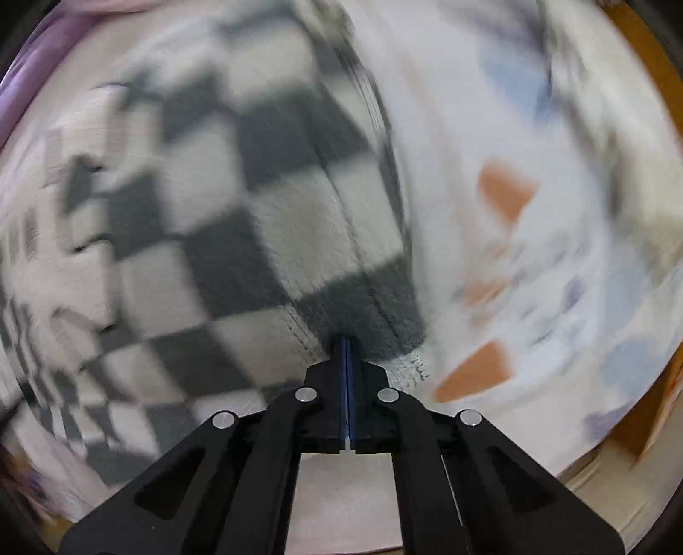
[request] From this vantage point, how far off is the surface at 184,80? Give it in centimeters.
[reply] 8.9 cm
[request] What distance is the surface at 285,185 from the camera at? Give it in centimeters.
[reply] 10.4 cm
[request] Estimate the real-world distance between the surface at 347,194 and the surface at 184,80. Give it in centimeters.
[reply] 10.9 cm
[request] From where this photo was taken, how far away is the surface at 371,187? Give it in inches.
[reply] 4.2 in
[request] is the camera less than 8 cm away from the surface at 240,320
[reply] no
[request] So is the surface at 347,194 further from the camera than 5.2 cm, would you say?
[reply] yes
